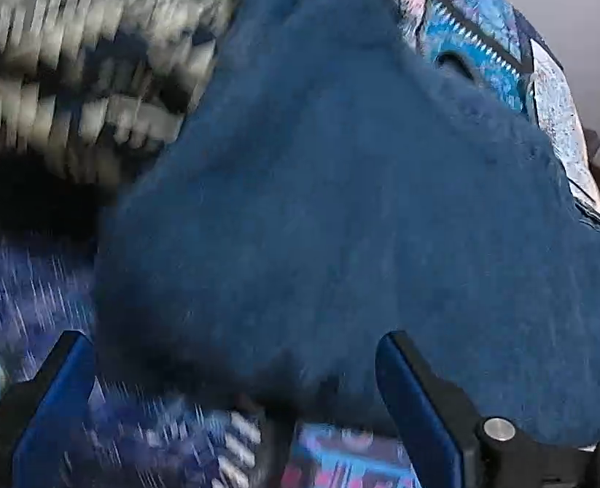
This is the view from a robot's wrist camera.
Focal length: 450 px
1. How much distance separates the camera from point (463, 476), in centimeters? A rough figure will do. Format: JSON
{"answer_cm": 7}
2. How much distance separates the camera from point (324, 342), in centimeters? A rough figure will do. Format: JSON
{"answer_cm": 16}
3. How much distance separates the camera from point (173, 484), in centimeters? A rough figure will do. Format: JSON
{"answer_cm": 14}
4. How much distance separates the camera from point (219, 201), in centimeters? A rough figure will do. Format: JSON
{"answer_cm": 15}
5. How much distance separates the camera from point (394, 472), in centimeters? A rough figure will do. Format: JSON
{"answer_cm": 18}
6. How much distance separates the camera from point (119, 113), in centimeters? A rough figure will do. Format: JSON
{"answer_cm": 13}
